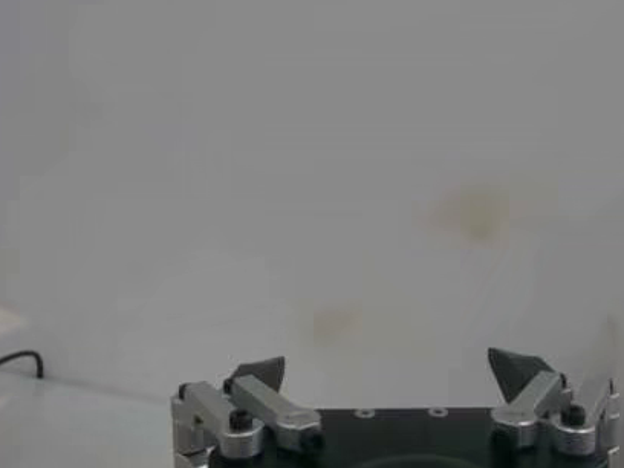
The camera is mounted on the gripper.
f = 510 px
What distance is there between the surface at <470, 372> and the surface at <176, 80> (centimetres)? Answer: 51.4 cm
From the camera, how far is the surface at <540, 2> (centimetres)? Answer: 56.9 cm
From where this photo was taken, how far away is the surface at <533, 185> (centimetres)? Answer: 58.7 cm
